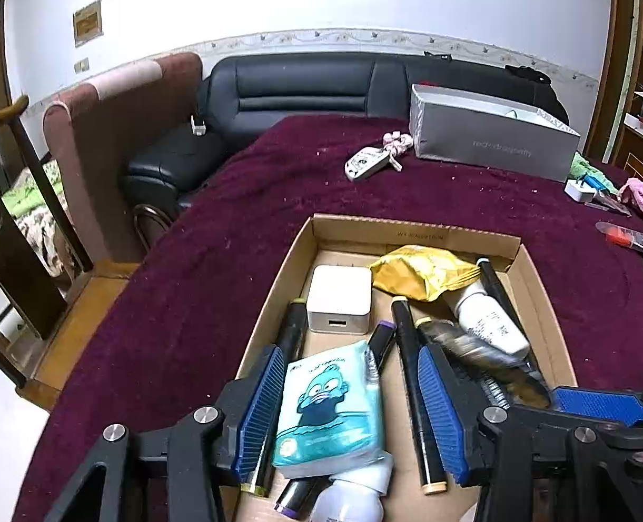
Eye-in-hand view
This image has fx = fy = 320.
Prompt: What's the depth of pixel (480,239) in this frame (cm)?
Response: 26.1

Prompt: How far into the scene is pixel (264,86), counting from the camera (cm)?
Response: 132.1

Prompt: I need to know which is nearer the camera, pixel (145,335) or pixel (175,23).
Response: pixel (145,335)

Prompt: Pixel (573,244): less than 50 centimeters from camera? Write 1 for yes and 0 for no.
Response: 1

